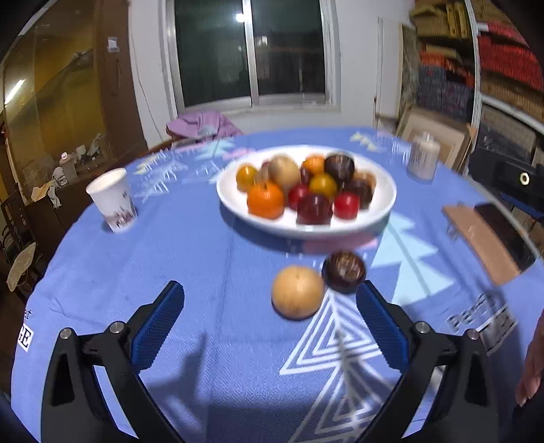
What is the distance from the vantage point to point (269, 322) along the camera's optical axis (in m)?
0.16

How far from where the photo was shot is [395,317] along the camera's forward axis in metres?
0.07

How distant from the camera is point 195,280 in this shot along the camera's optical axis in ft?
0.65

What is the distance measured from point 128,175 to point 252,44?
1245 mm

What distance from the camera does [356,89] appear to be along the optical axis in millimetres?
1198

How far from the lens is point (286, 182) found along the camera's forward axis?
9.70 inches

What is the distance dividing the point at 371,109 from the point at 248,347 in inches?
65.46

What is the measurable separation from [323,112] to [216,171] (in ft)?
3.95

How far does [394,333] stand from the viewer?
0.06m

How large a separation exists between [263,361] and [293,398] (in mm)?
38

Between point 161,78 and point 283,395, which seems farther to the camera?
point 161,78

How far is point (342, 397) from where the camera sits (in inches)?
4.12

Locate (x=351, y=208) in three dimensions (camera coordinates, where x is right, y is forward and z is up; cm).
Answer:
(9.5, 23.9, 1.5)

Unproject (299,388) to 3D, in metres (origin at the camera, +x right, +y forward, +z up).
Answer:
(0.020, 0.115, -0.119)

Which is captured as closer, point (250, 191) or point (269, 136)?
point (250, 191)

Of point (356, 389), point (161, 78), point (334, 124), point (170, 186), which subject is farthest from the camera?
point (334, 124)

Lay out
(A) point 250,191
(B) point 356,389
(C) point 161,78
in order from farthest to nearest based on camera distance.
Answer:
(C) point 161,78, (A) point 250,191, (B) point 356,389

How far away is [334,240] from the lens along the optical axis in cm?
23.5

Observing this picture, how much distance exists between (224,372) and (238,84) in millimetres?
1559

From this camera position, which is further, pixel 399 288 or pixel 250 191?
pixel 250 191

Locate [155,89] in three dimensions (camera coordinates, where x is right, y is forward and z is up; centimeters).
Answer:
(-76.6, 103.4, 87.6)

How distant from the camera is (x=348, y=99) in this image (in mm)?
1249

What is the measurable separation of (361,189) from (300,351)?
0.20 m
